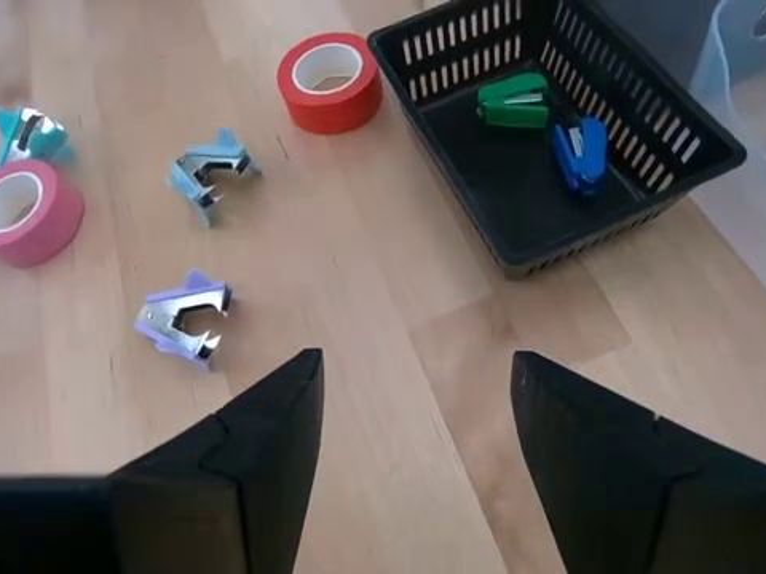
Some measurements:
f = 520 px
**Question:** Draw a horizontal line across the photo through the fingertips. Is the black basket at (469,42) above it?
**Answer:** Yep.

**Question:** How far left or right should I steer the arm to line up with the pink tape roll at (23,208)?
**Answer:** Looks like 226 millimetres left.

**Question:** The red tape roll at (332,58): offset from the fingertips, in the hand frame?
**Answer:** Head 38 millimetres left, 75 millimetres up and 260 millimetres forward.

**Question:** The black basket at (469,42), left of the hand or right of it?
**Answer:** Right!

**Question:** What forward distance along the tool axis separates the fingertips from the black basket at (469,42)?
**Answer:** 228 millimetres forward.

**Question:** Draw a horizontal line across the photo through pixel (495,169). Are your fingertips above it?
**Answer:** Nope.

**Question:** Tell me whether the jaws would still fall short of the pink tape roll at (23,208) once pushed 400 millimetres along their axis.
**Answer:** nope

